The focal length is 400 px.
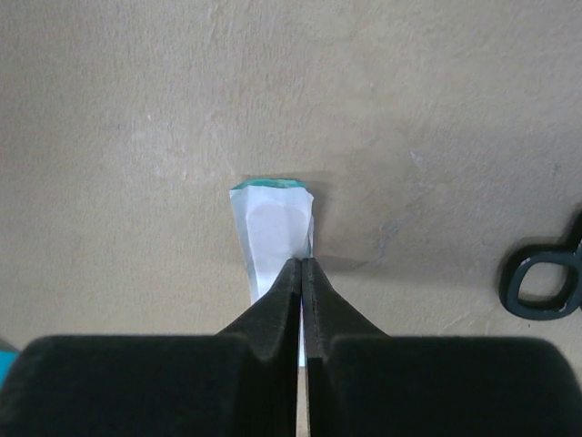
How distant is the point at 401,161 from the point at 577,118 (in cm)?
5.5

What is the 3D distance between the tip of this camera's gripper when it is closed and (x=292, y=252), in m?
0.007

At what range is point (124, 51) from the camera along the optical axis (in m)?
0.124

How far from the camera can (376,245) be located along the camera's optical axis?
0.147m

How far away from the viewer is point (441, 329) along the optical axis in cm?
16.3

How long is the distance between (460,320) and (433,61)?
10.3 centimetres

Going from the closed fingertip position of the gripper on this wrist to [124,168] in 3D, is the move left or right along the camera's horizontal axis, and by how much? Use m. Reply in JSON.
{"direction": "left", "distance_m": 0.064}

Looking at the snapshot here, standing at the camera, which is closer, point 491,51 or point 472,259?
point 491,51

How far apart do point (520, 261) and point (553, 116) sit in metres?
0.051

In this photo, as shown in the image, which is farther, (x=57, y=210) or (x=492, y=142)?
(x=57, y=210)

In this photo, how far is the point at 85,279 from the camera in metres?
0.170

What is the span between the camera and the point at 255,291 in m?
0.161

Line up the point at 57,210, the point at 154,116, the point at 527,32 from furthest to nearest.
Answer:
the point at 57,210 > the point at 154,116 > the point at 527,32

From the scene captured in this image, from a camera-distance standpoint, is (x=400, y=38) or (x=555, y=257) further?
(x=555, y=257)

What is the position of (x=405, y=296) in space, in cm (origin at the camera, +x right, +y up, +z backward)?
(4.6, -3.1, -15.7)

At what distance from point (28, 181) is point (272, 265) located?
0.097m

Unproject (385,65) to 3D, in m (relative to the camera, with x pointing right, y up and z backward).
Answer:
(0.028, 0.046, -0.118)

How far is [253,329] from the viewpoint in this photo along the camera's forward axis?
0.082 m

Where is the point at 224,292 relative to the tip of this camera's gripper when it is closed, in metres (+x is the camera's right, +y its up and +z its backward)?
(-0.032, -0.013, -0.016)

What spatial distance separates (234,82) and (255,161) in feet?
0.087

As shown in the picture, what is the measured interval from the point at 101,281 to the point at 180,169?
0.067 metres

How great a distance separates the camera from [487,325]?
16.0 centimetres

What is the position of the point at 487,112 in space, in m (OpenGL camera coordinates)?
(0.061, 0.033, -0.121)

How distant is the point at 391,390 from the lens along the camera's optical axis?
0.031 meters

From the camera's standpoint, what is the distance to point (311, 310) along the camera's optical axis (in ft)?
0.306

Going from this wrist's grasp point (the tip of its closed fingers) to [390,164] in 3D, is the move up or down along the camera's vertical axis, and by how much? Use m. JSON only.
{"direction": "up", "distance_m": 0.036}

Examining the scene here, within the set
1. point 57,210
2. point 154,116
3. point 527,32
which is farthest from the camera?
point 57,210
